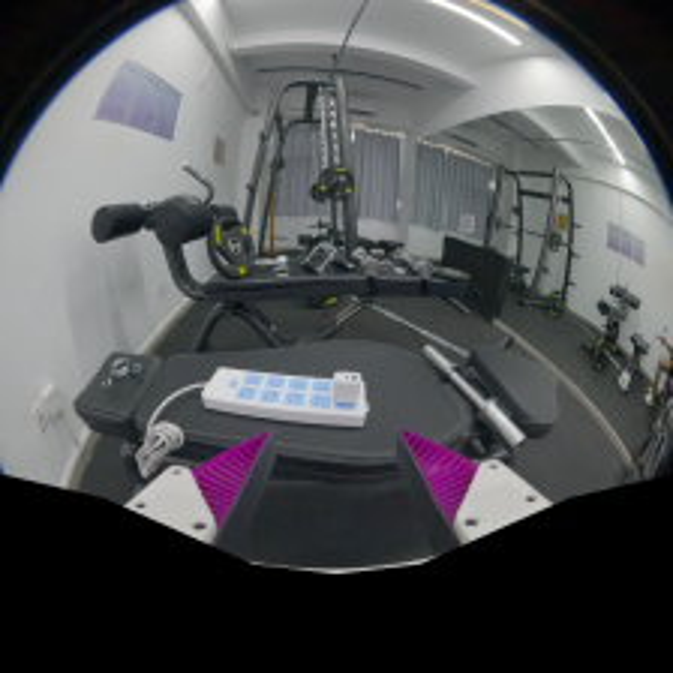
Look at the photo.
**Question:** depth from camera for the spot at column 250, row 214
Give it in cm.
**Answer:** Roughly 211.1 cm.

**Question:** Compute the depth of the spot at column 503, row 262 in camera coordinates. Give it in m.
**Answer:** I'd estimate 2.085 m.

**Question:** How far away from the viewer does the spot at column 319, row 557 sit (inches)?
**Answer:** Approximately 22.9 in.

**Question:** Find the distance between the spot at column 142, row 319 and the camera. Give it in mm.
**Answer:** Roughly 1318 mm from the viewpoint.

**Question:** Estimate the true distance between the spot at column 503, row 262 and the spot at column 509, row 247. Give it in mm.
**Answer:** About 3452 mm apart.

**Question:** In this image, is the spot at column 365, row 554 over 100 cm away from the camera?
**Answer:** No.

